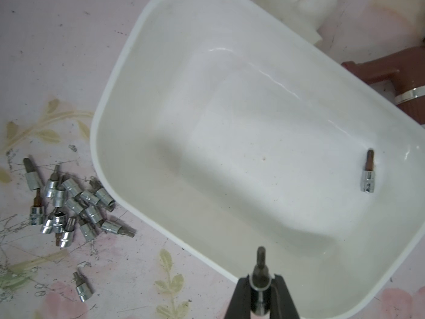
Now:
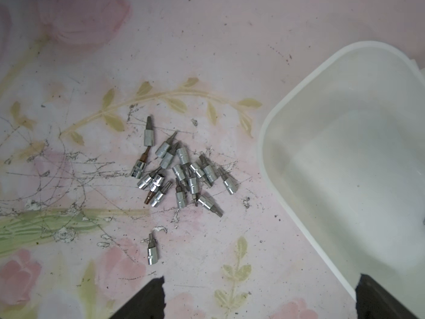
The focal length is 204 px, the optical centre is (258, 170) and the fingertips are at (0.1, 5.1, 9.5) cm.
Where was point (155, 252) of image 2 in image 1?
[87, 288]
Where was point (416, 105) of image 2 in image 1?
[275, 44]
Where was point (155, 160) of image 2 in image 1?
[52, 200]
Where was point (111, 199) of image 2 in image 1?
[28, 250]
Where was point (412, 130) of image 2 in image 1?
[295, 74]
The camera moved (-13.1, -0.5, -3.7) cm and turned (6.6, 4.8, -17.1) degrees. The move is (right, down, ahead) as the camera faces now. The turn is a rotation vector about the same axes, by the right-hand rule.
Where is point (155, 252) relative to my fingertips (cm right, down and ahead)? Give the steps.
Match in image 1: (87, 288)
Lens distortion: small
Without the rotation = (87, 288) rotated by (-6.6, -4.8, 17.1) degrees = (6, 265)
Shift in x = 6 - 155 = -149 px
Pixels from centre = 6 - 258 = -252 px
Depth = (focal length * move right - pixels from centre * move ahead) / shift = (204 * (-13.1) - (-252) * (-3.7)) / (-149) = (-2672.4 - 932.4) / (-149) = -3604.8 / (-149) = 24.2 cm
Right of the camera ≈ -12.2 cm
Down from the camera ≈ 9.1 cm
From the fingertips = (right, down, depth) - fingertips = (-12.2, 9.1, 24.2) - (0.1, 5.1, 9.5) = (-12.3, 4.0, 14.7) cm
Would closing now pinch that exact spot? no
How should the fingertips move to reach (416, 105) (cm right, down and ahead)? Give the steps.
Match in image 1: (275, 44)
Lens distortion: small
Without the rotation = (275, 44) rotated by (-6.6, -4.8, 17.1) degrees = (288, 82)
Shift in x = 288 - 416 = -128 px
Pixels from centre = 288 - 258 = 30 px
Depth = (focal length * move right - pixels from centre * move ahead) / shift = (204 * (-13.1) - 30 * (-3.7)) / (-128) = (-2672.4 - (-111)) / (-128) = -2561.4 / (-128) = 20.0 cm
Right of the camera ≈ 15.6 cm
Down from the camera ≈ -5.9 cm
From the fingertips = (right, down, depth) - fingertips = (15.6, -5.9, 20.0) - (0.1, 5.1, 9.5) = (15.5, -11.0, 10.5) cm
Would closing now pinch that exact spot? no
